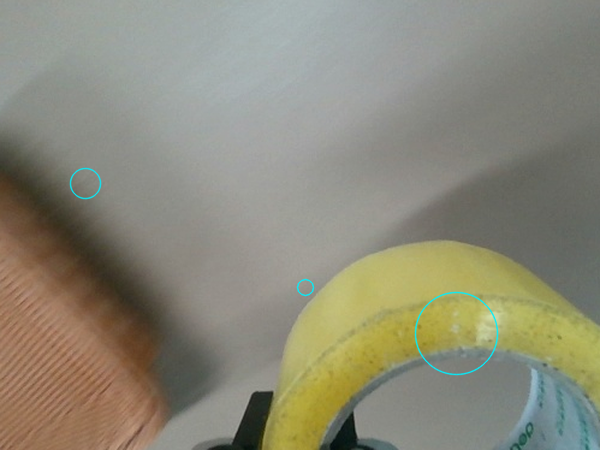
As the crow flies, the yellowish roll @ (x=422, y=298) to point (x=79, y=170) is 0.27 m.
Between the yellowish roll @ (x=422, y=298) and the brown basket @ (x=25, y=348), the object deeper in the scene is the brown basket.
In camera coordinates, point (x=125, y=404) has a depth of 0.29 m.
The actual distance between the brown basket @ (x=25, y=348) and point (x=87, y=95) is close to 0.21 m.
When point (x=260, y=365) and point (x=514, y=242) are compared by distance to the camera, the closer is point (x=514, y=242).
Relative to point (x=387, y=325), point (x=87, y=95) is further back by 0.18 m.
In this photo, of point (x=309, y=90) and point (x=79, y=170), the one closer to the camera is point (x=309, y=90).
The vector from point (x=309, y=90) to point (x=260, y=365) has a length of 0.20 m.
